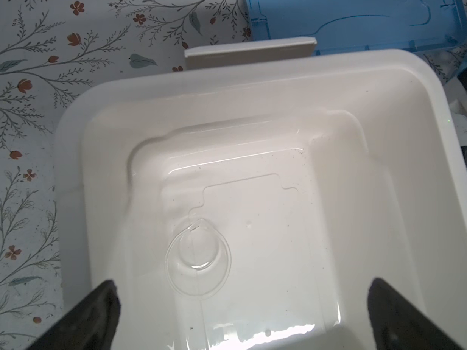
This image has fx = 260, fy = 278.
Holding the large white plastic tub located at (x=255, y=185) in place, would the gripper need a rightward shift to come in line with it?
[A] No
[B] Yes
B

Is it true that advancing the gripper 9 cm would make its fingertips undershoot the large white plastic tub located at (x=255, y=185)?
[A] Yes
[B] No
A

